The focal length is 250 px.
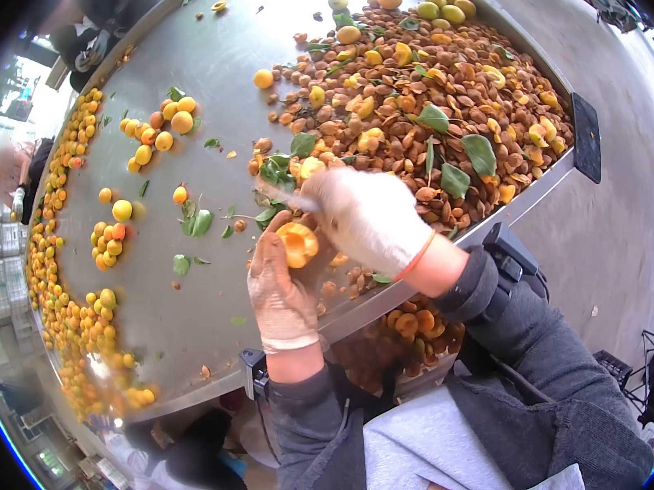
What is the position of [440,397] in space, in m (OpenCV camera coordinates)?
(0.142, 0.196, 0.254)

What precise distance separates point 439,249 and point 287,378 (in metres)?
0.205

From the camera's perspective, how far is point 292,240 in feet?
0.841

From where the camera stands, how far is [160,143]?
0.370m

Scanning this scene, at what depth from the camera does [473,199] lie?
29.6 centimetres

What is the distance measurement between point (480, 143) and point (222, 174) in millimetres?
385

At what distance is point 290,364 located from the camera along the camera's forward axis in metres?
0.240

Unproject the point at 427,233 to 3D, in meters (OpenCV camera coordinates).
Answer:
(0.094, -0.011, 0.224)

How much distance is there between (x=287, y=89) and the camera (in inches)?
14.20

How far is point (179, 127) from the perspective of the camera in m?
0.363

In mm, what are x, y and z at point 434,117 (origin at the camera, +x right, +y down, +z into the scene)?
(134, -164, 268)

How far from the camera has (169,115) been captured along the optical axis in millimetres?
366

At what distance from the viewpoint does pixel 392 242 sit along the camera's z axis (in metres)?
0.210

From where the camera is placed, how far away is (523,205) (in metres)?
0.266
